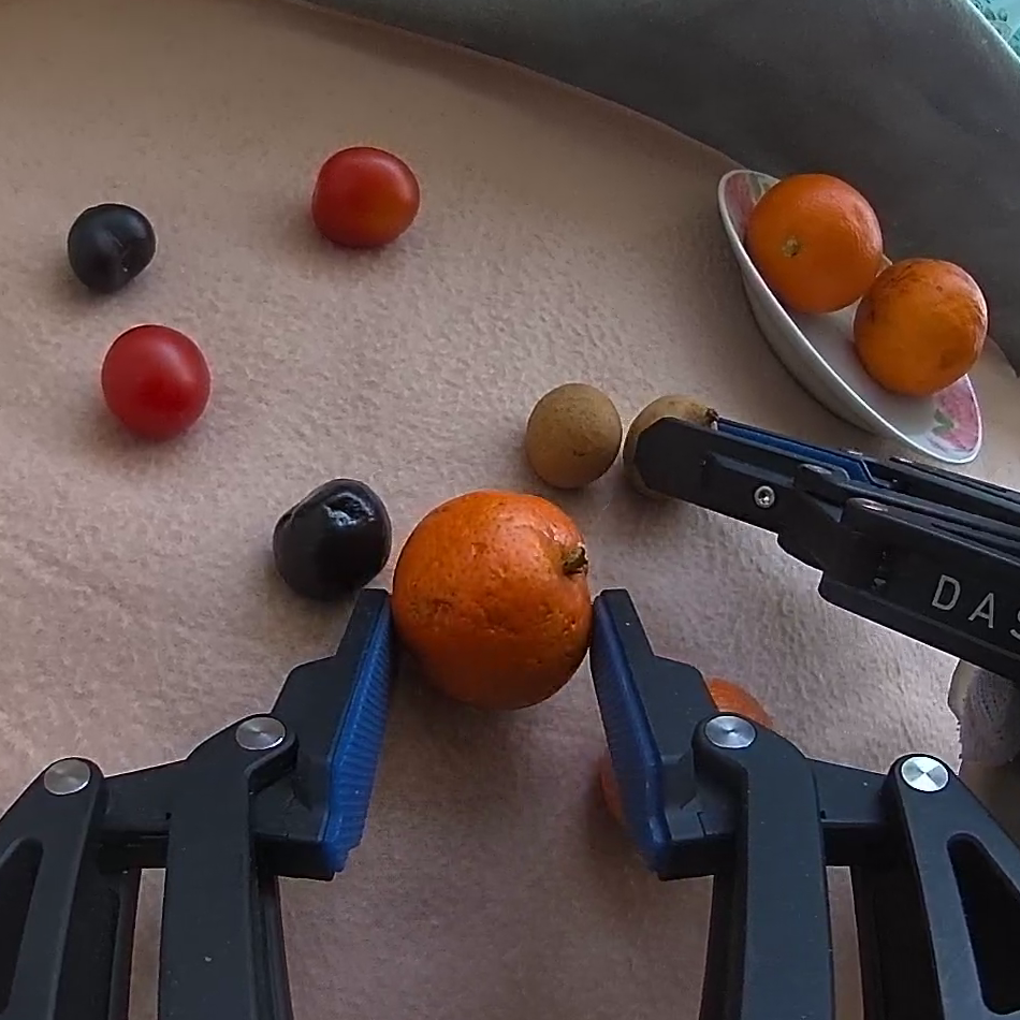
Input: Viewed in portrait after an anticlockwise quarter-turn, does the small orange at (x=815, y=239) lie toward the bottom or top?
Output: top
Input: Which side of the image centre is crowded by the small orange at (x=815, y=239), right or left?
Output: right
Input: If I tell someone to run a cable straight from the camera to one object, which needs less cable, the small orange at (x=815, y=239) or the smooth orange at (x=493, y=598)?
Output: the smooth orange
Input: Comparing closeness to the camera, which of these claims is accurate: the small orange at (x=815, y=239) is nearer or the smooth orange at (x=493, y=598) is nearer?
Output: the smooth orange is nearer
